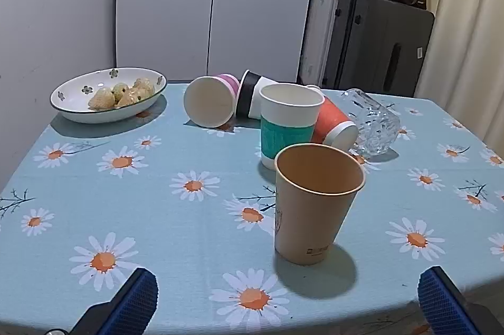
Does the brown paper cup at (314, 205) fail to be farther from the camera than the pink cup at (212, 99)?
Yes
Is the pink cup at (212, 99)'s pixel column index in the image lower than the brown paper cup at (314, 205)'s?
Yes
Does the brown paper cup at (314, 205) fail to be nearer the camera than the orange cup at (334, 122)?
No
Measuring each object's horizontal distance from the right edge of the image, which is farther, the black-sleeved cup at (249, 95) or the orange cup at (334, 122)?
The black-sleeved cup
Suppose the teal-sleeved cup at (288, 125) is centered in the frame; which way should the camera turn to center the pink cup at (212, 99) instead, left or right?
Left
Could the gripper sweep through the whole left half of the photo and hit the orange cup at (334, 122)?
No
